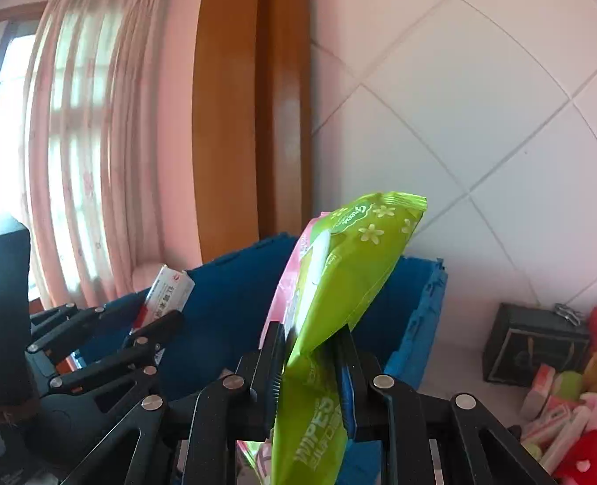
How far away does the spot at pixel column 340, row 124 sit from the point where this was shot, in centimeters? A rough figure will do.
69 centimeters
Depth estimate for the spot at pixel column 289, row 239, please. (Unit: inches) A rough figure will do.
27 inches
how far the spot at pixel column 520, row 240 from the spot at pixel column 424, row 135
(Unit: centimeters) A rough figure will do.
35 centimeters
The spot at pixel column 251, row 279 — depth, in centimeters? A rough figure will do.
58 centimeters
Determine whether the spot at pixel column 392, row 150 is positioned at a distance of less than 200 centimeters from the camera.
yes
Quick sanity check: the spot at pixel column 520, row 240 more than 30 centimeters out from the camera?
yes
